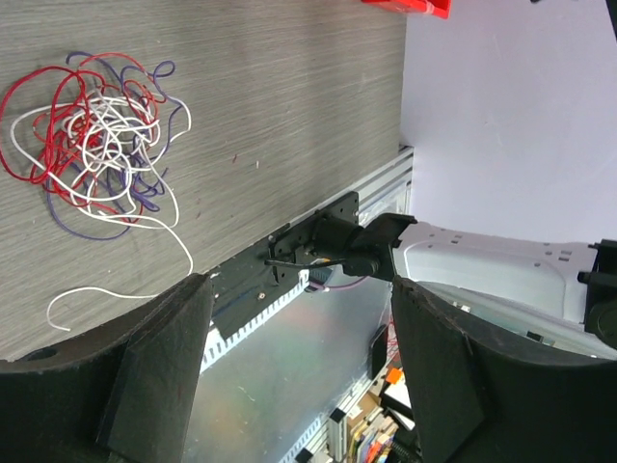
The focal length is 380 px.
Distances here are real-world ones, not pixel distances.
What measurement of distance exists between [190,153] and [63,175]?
0.371 ft

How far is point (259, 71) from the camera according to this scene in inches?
15.79

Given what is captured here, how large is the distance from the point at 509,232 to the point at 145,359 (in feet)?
2.454

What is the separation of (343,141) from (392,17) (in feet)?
0.672

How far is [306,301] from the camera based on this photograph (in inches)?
23.72

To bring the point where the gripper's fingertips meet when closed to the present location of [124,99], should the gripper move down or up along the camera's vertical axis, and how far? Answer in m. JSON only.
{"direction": "up", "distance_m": 0.124}

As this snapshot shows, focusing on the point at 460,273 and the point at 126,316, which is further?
the point at 460,273

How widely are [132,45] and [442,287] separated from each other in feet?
2.378

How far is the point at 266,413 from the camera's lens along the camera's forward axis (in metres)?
0.607

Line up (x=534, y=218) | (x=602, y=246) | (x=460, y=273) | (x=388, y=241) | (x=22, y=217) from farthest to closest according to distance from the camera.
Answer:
(x=534, y=218) > (x=388, y=241) > (x=460, y=273) > (x=602, y=246) > (x=22, y=217)

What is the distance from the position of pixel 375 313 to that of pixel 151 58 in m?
0.688

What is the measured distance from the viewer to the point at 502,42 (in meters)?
0.577

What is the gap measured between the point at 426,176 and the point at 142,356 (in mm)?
747

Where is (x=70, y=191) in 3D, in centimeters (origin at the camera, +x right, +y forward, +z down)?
(-16.4, 25.8, -2.9)

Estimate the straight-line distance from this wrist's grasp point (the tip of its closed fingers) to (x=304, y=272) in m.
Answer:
0.433

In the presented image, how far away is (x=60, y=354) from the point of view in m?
0.069

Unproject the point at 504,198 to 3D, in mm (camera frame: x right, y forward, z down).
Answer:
(356, 686, -64)

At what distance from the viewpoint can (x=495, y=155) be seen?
661 mm

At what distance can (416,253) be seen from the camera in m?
0.437

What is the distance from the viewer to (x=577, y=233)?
2.082 feet

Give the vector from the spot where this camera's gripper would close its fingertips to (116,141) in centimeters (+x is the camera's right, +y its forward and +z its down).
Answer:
(-13.9, 12.6, -8.6)

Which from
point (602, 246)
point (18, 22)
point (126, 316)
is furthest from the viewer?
point (602, 246)

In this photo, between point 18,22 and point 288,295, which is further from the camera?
point 288,295

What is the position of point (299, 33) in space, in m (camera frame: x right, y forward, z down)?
(-0.012, 0.428, -0.228)

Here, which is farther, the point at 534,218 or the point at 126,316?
the point at 534,218

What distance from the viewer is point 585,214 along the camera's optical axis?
2.011 feet

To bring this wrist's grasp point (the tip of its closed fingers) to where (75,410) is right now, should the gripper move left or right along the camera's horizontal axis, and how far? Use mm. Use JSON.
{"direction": "left", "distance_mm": 34}
